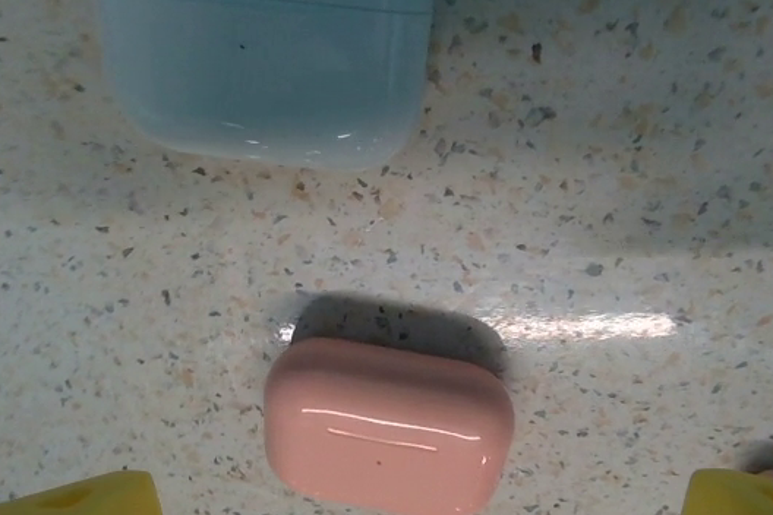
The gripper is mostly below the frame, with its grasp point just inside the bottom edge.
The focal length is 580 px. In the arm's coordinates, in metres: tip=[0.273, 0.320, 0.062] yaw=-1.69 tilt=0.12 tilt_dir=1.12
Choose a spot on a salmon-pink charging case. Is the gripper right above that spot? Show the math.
Salmon-pink charging case: pixel (390, 430)
Spot straight below the gripper: (438, 363)
Error right in the picture ~ -0.011 m
Error up in the picture ~ -0.012 m
Picture right, in the arm's axes = (cos(yaw), sin(yaw)) = (cos(-1.69), sin(-1.69)) = (-0.119, -0.993)
Picture up, in the arm's axes = (-sin(yaw), cos(yaw)) = (0.993, -0.119)
Move = error right * picture right + error up * picture up = -0.011 * (-0.119, -0.993) + (-0.012) * (0.993, -0.119) = (-0.011, 0.012) m
Goal = tip + move = (0.273, 0.320) + (-0.011, 0.012) = (0.262, 0.332) m
Distance to move = sqrt((-0.011)**2 + 0.012**2) = 0.016 m
Lined up (within 0.02 m)? 0.016 < 0.02, so yes
